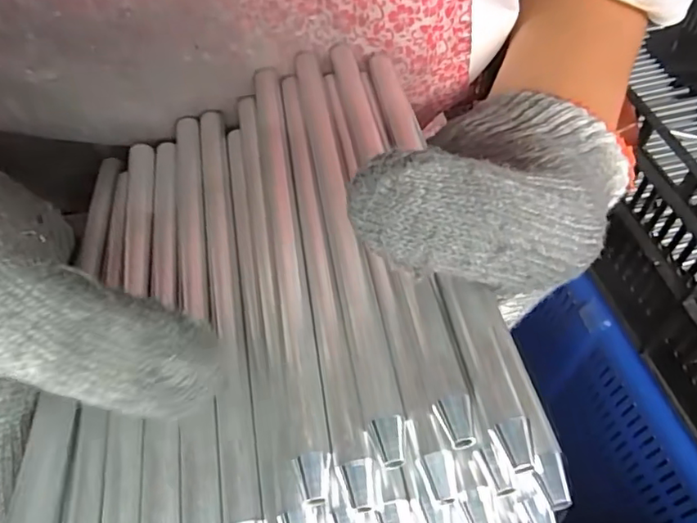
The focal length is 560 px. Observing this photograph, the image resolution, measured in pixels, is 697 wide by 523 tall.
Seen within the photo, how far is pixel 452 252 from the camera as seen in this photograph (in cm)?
11.4

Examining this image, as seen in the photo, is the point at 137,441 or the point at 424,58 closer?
the point at 137,441

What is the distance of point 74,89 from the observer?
0.194 m

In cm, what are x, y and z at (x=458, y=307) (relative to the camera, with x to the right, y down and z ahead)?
(2.6, 1.1, 12.9)

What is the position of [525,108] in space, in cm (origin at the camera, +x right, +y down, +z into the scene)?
(6.2, -5.3, 19.0)

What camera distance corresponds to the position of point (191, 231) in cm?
18.1

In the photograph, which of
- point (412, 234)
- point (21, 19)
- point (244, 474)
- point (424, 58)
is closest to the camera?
point (412, 234)

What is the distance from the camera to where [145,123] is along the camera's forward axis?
21.2 cm

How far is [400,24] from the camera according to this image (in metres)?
0.197

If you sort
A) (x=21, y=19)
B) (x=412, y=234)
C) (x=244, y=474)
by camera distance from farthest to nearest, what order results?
(x=21, y=19), (x=244, y=474), (x=412, y=234)

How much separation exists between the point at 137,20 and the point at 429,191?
0.120m

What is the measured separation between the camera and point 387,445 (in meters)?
0.117

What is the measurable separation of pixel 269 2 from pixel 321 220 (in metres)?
0.084

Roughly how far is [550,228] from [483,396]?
0.039m

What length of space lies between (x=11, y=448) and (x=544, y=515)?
0.126 metres

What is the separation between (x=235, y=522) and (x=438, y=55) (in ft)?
0.578

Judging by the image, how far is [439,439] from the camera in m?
0.117

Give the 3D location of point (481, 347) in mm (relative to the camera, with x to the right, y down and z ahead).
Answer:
(29, 19, 121)

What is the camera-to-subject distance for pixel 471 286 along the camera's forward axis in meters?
0.130

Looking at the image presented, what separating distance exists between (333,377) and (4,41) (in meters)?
0.143

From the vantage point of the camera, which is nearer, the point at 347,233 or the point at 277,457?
the point at 277,457

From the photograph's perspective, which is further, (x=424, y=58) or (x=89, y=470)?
(x=424, y=58)

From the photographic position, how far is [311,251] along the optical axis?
15.6cm
